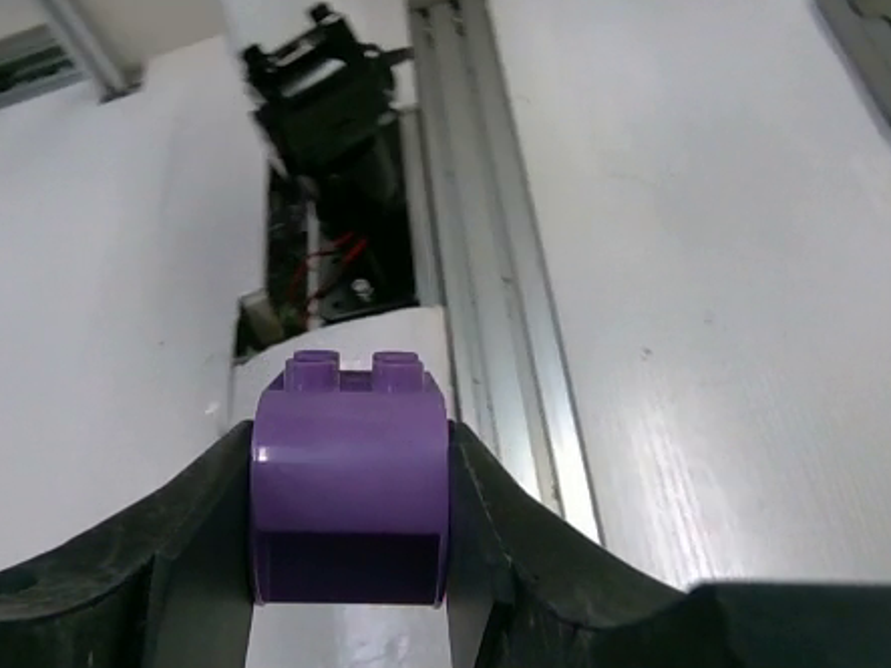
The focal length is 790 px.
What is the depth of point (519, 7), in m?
0.667
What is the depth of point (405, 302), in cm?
51.4
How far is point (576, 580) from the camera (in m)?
0.076
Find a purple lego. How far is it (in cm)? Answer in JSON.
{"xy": [350, 499], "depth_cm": 12.3}
